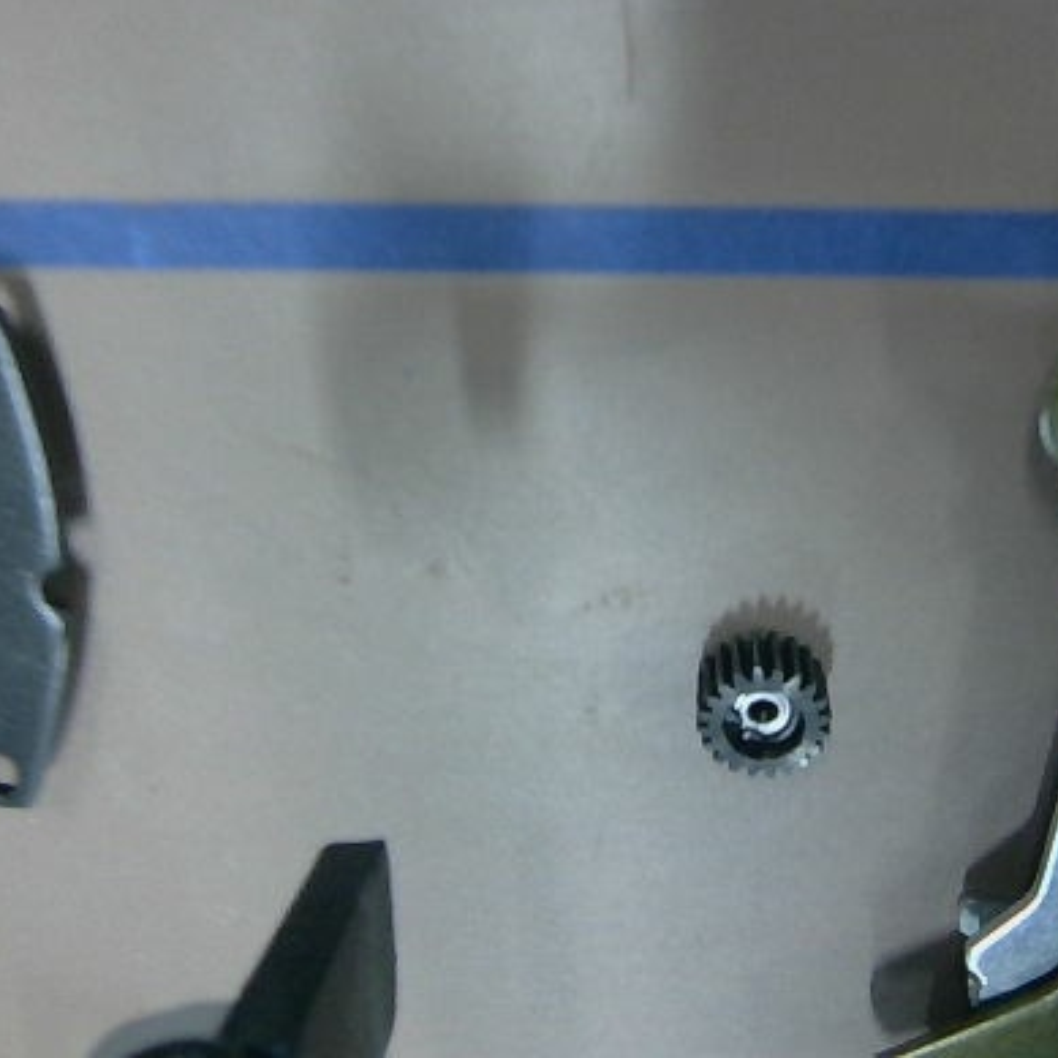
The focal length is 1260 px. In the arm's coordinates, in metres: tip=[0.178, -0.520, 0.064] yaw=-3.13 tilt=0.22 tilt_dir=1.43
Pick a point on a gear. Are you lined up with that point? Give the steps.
Gear: at (762, 703)
Spot straight below the gripper: (758, 680)
Gap right in the picture ≈ 0.000 m
Gap up in the picture ≈ -0.006 m
Picture right, in the arm's axes = (cos(yaw), sin(yaw)) = (cos(-3.13), sin(-3.13)) = (-1.000, -0.012)
Picture up, in the arm's axes = (-sin(yaw), cos(yaw)) = (0.012, -1.000)
Move = gap right × picture right + gap up × picture up = 0.000 × (-1.000, -0.012) + (-0.006) × (0.012, -1.000) = (0.000, 0.006) m
Goal = tip + move = (0.178, -0.520) + (0.000, 0.006) = (0.178, -0.514) m
Distance to move = √(0.000² + 0.006²) = 0.006 m
Lined up (within 0.02 m)? 0.006 < 0.02, so yes
